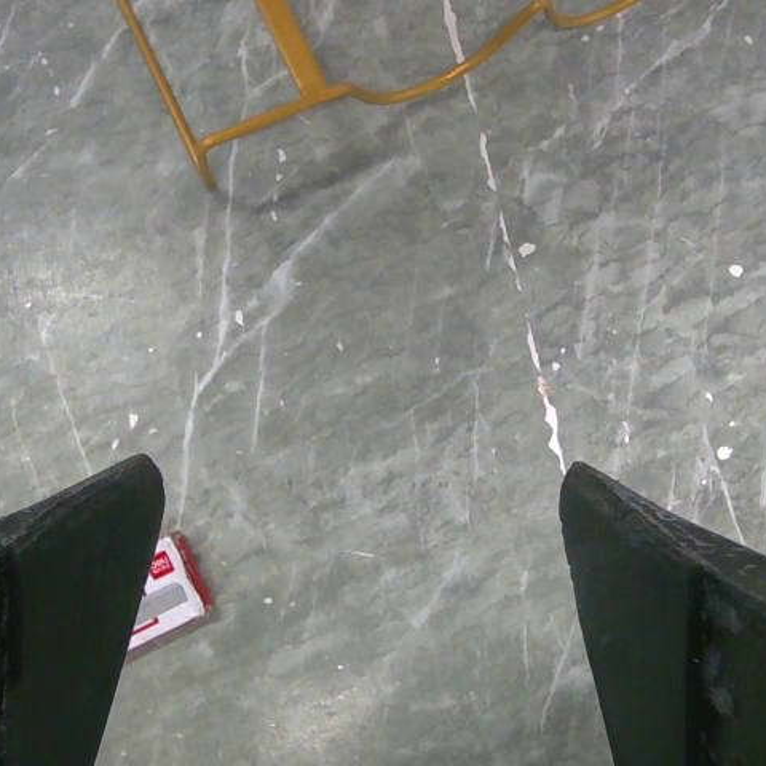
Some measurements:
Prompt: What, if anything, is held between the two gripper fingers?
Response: Nothing is held between the gripper fingers.

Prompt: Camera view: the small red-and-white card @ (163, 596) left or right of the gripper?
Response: left

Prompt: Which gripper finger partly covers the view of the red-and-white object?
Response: The left gripper finger partly covers it.

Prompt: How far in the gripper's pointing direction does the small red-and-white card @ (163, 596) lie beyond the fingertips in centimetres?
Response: 3

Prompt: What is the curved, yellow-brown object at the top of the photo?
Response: Part of a wire-like frame or rack.

